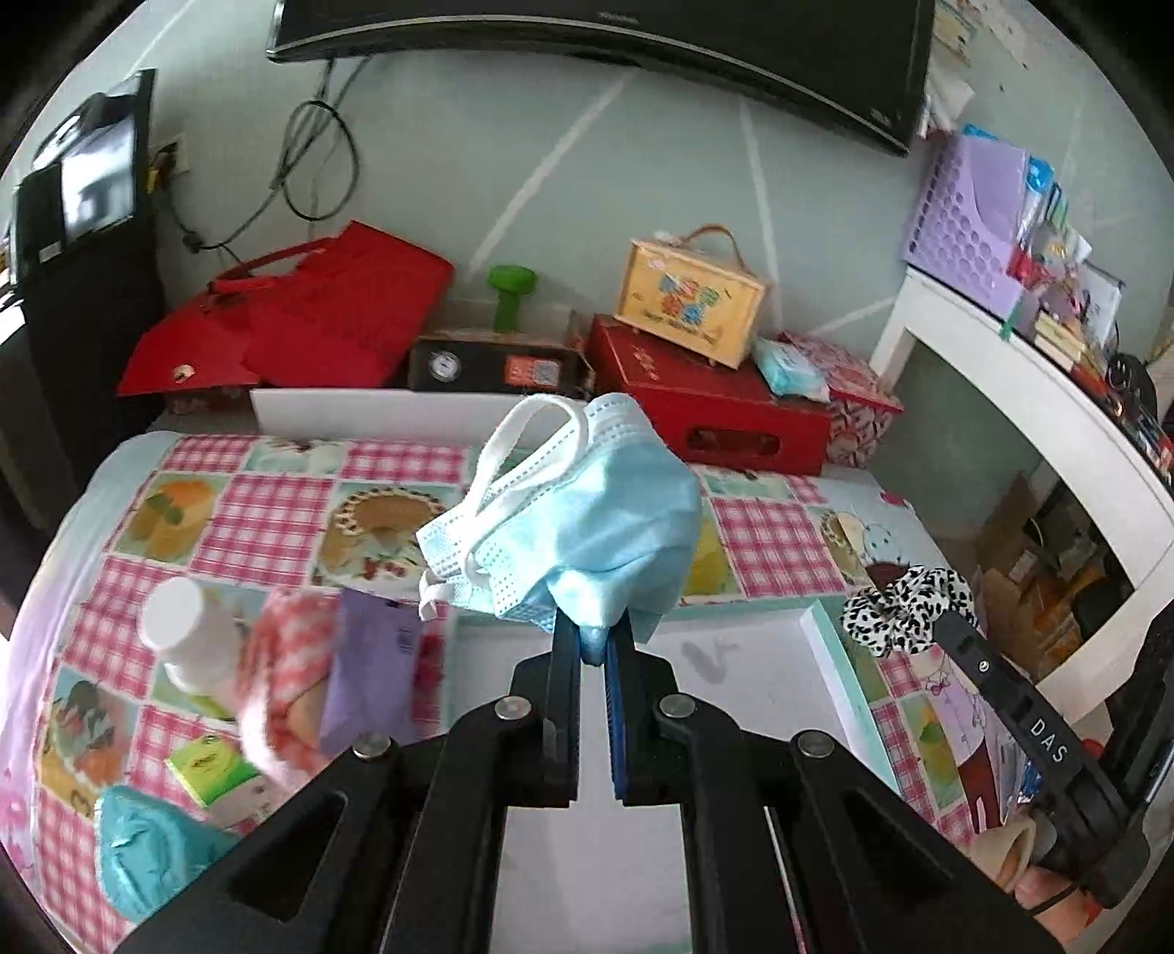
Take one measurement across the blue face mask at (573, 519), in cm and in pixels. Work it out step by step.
True span ≈ 6.7 cm
Endpoints: (468, 491), (693, 552)
Span in the image = √((693 - 468)² + (552 - 491)²) = 233 px
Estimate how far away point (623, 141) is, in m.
0.513
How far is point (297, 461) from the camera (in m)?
0.384
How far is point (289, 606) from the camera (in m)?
0.215
